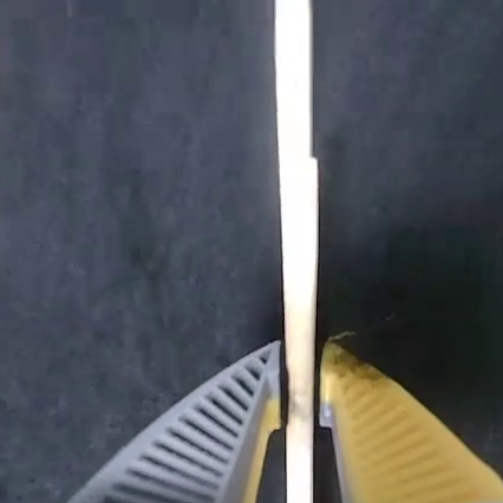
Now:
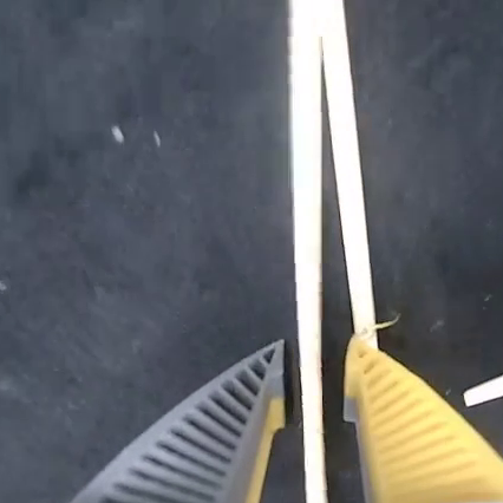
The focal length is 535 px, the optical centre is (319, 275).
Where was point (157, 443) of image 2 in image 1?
on the gripper
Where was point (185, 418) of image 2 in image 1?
on the gripper
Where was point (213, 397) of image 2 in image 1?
on the gripper
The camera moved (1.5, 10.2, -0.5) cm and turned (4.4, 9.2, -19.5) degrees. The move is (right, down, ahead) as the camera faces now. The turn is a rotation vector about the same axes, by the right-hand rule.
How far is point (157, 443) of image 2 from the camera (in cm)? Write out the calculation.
Same point in image 1: it moves with the camera, so can't triangulate
Depth: about 9.4 cm
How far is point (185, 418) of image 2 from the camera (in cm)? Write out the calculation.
Same point in image 1: it moves with the camera, so can't triangulate
Depth: about 10.1 cm
